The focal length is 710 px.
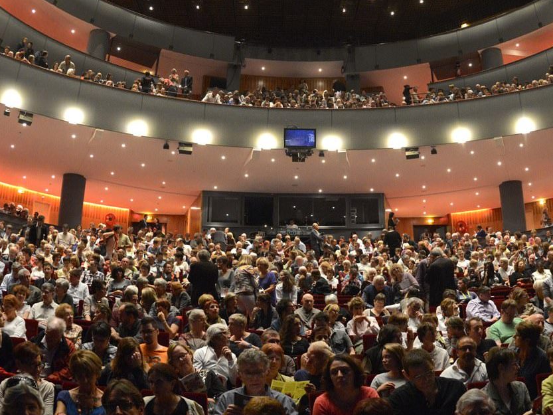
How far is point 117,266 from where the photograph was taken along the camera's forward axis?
1048 centimetres

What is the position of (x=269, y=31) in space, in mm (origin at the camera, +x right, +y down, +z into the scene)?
(-271, -6913, 27504)

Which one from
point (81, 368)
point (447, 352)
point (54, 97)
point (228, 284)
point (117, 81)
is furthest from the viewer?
point (117, 81)

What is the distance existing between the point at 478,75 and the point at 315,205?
23.7ft

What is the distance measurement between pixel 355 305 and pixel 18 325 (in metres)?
3.28

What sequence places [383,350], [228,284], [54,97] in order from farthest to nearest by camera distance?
[54,97] > [228,284] > [383,350]

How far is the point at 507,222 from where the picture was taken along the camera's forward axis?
834 inches

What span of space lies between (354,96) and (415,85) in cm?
543

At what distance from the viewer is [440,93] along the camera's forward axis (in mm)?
21438

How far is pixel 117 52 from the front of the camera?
81.6 ft

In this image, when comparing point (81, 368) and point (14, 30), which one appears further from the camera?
point (14, 30)

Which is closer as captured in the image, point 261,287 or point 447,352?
point 447,352

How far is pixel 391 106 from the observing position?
66.5 feet

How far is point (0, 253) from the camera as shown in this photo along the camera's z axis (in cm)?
1297

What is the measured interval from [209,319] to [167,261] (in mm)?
7134

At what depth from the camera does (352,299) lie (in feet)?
24.3

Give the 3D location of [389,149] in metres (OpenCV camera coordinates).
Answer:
(3.24, -1.68, 20.01)

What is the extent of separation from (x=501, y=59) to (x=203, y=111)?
11238 mm

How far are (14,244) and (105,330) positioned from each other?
9810 millimetres

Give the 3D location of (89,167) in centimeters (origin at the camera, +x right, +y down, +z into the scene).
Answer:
(-553, -121, 2158)

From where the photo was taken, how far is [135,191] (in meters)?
23.8

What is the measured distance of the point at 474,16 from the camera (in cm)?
2612

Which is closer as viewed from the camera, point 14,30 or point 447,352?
point 447,352
